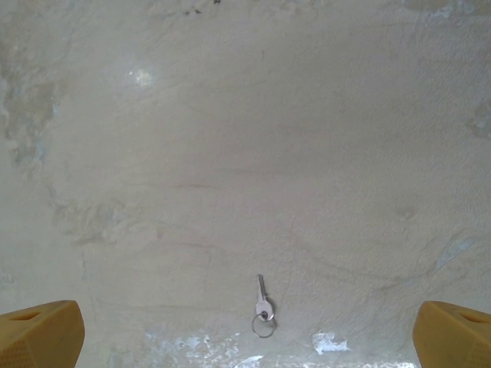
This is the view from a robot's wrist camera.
Q: lateral offset of the small silver key from the end effector's fingertips.
1.2 cm right
distance from camera to the small silver key?
22.2 cm
